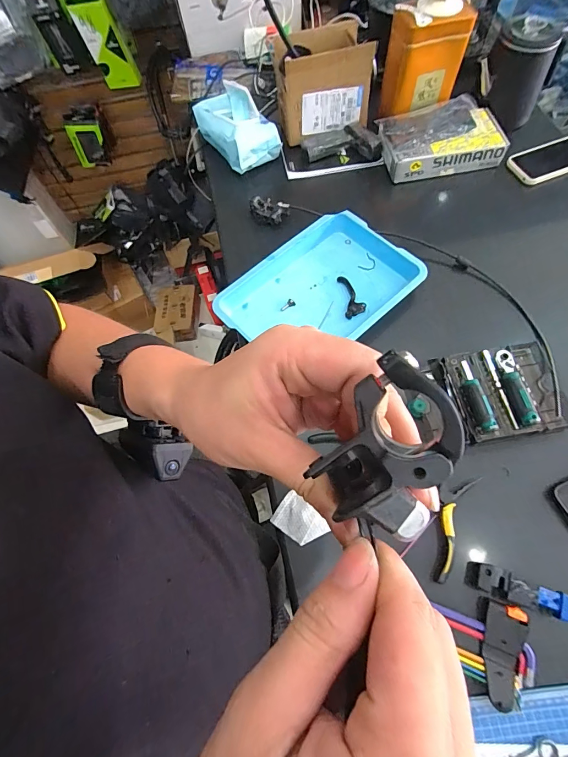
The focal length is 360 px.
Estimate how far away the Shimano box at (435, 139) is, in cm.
75.5
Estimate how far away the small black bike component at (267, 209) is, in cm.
71.5
